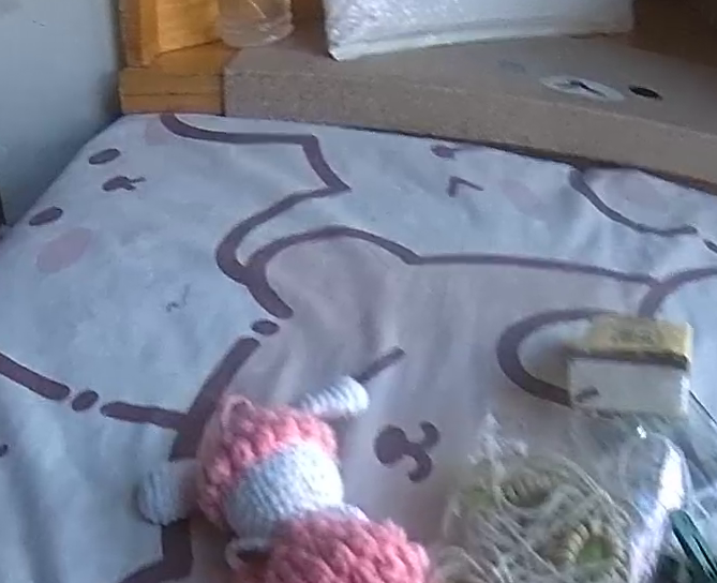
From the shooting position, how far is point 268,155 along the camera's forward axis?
55.6cm

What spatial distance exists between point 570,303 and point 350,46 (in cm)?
29.5

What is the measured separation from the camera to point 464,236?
1.626ft

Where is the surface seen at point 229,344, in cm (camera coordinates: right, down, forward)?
(-6.4, 2.6, 39.5)

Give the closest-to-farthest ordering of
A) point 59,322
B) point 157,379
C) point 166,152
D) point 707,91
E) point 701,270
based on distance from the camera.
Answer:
point 157,379, point 59,322, point 701,270, point 166,152, point 707,91

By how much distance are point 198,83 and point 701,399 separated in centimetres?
42.3

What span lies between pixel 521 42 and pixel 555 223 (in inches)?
10.46

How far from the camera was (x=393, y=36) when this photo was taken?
643mm

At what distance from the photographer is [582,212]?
536 millimetres

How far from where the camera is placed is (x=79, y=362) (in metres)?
0.381

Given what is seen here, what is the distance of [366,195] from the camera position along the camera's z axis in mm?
522

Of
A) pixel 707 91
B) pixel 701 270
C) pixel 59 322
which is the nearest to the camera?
pixel 59 322

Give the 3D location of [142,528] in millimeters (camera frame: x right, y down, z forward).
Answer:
(-87, 93, 303)

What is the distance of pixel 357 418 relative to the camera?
360 mm

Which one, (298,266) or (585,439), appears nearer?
(585,439)

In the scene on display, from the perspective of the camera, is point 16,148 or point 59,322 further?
point 16,148

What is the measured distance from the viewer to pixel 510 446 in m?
0.327

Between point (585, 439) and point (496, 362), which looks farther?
point (496, 362)

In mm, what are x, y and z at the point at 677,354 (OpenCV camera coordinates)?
(146, 22, 346)

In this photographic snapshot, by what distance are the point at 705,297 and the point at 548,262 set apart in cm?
10.4

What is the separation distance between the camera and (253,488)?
27.3 centimetres

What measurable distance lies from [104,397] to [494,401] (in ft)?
0.607

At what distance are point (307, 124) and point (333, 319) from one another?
230mm
